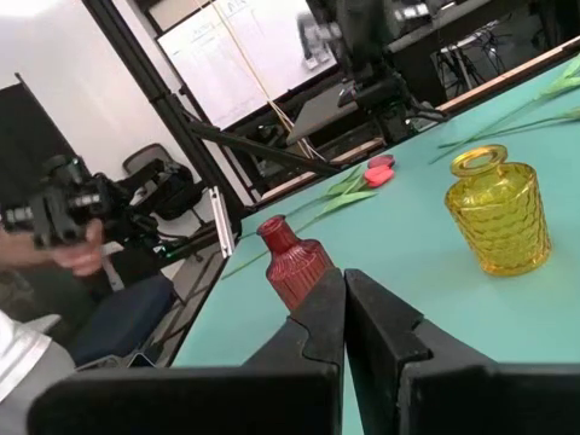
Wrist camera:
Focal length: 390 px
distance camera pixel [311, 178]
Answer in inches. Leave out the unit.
32.1

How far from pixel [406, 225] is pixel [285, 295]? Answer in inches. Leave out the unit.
8.0

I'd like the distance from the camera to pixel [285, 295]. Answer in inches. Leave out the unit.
13.8

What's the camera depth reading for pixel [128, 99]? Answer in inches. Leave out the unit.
134.1

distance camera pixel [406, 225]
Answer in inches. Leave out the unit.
18.7

